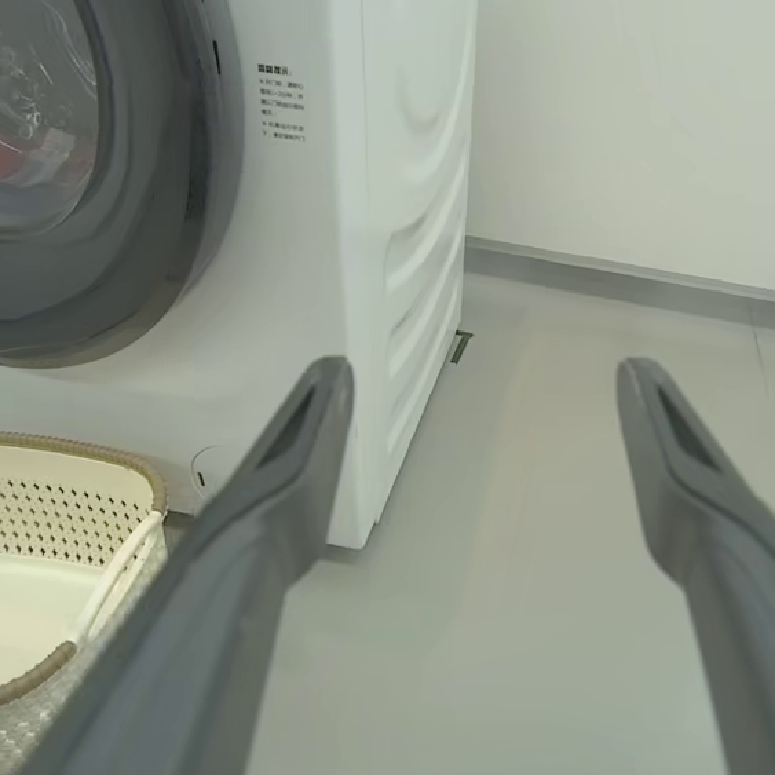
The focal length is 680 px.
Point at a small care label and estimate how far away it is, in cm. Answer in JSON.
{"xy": [277, 87], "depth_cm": 40.7}
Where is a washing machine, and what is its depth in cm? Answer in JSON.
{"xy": [64, 50], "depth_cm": 44.4}
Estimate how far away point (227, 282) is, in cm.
49.2
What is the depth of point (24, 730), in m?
0.409
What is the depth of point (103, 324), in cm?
47.8
